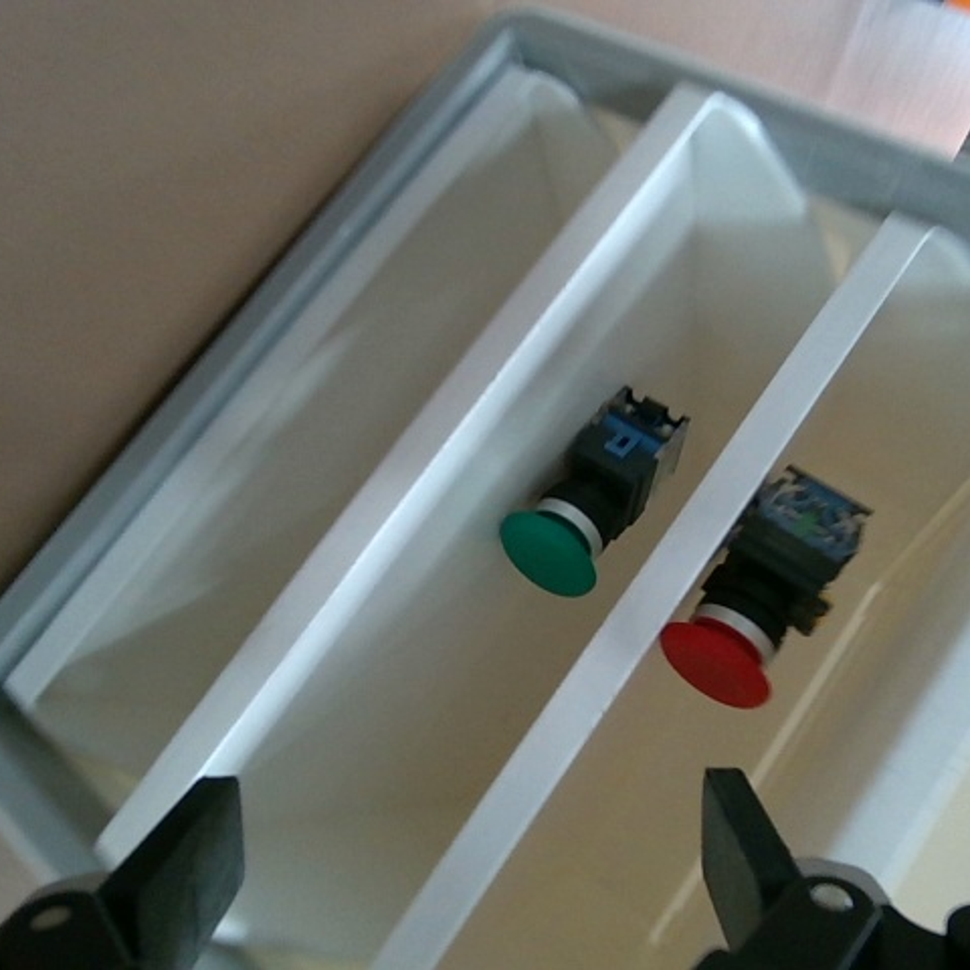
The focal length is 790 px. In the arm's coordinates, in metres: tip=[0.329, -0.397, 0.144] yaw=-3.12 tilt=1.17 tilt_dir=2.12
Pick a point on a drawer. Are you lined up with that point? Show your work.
Drawer: at (682, 562)
Spot straight below the gripper: (291, 628)
Error right in the picture ≈ 0.068 m
Error up in the picture ≈ 0.007 m
Picture right, in the arm's axes = (cos(yaw), sin(yaw)) = (cos(-3.12), sin(-3.12)) = (-1.000, -0.022)
Picture up, in the arm's axes = (-sin(yaw), cos(yaw)) = (0.022, -1.000)
Move = error right × picture right + error up × picture up = 0.068 × (-1.000, -0.022) + 0.007 × (0.022, -1.000) = (-0.068, -0.008) m
New position = tip + move = (0.329, -0.397) + (-0.068, -0.008) = (0.261, -0.405) m
Length of the move = √((-0.068)² + (-0.008)²) = 0.068 m
Lined up (within 0.02 m)? 0.068 ≥ 0.02, so no
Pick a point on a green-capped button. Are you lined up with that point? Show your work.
Green-capped button: at (583, 512)
Spot straight below the gripper: (291, 628)
Error right in the picture ≈ 0.097 m
Error up in the picture ≈ -0.055 m (measured in the arm's xy plane; from this camera angle, the point appears above the landing spot)
Picture right, in the arm's axes = (cos(yaw), sin(yaw)) = (cos(-3.12), sin(-3.12)) = (-1.000, -0.022)
Picture up, in the arm's axes = (-sin(yaw), cos(yaw)) = (0.022, -1.000)
Move = error right × picture right + error up × picture up = 0.097 × (-1.000, -0.022) + (-0.055) × (0.022, -1.000) = (-0.098, 0.053) m
New position = tip + move = (0.329, -0.397) + (-0.098, 0.053) = (0.231, -0.344) m
Length of the move = √((-0.098)² + 0.053²) = 0.111 m
Lined up (within 0.02 m)? 0.111 ≥ 0.02, so no
